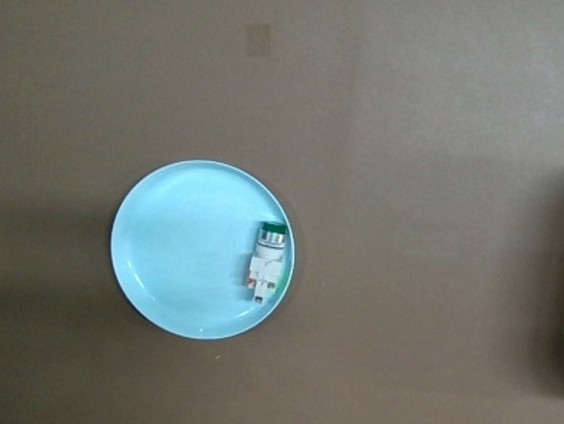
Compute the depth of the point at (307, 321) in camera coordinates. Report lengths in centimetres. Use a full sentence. The point at (307, 321) appears at a camera distance of 58.7 centimeters.
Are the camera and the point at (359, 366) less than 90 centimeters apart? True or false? True.
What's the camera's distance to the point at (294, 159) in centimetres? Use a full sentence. Seen from the camera, the point at (294, 159) lies at a depth of 56.6 centimeters.
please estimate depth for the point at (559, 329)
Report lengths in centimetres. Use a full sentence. In camera coordinates, the point at (559, 329) has a depth of 56.5 centimeters.
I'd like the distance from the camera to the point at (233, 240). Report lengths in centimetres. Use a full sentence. As far as I can tell, the point at (233, 240) is 58.0 centimeters from the camera.
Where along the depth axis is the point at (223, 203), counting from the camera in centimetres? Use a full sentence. From the viewpoint of this photo, the point at (223, 203) is 57.5 centimeters away.
